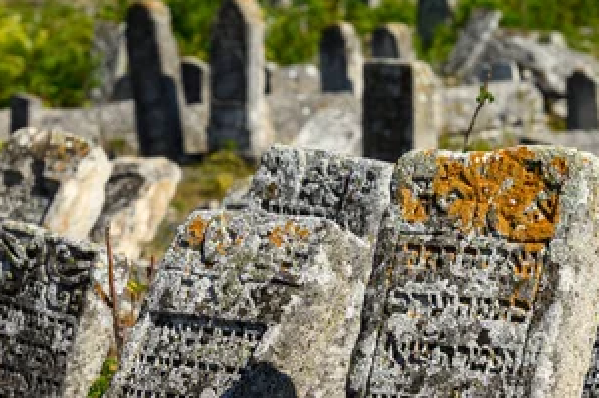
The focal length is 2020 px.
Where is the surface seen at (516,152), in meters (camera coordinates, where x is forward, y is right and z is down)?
(7.87, 0.84, -0.18)

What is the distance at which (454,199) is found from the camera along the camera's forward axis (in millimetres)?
7954

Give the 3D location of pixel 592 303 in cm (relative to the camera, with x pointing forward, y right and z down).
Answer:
(791, 114, 41)

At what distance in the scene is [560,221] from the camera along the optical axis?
775cm

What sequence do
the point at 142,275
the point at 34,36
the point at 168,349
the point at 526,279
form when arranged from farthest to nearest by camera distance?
the point at 34,36 > the point at 142,275 > the point at 168,349 > the point at 526,279

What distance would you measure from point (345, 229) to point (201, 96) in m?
16.1

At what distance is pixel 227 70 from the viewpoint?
24.1 m

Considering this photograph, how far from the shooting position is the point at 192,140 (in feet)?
81.0

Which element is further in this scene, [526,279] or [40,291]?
[40,291]

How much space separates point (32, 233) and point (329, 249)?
84.9 inches

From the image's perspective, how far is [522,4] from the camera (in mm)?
34015

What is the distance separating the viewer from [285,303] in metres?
9.05

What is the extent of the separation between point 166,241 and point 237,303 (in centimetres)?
969

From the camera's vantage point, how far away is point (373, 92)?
831 inches

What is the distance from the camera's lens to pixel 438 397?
774 cm

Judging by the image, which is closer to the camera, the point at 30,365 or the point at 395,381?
the point at 395,381

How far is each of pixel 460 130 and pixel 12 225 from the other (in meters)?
15.1

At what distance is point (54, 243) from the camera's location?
10.6 m

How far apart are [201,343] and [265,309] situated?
0.34 meters

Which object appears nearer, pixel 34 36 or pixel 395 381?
pixel 395 381

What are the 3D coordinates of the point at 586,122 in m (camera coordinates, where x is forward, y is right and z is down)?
(25.80, 3.64, -0.97)

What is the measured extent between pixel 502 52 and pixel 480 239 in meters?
20.9

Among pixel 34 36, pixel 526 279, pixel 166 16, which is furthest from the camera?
pixel 34 36
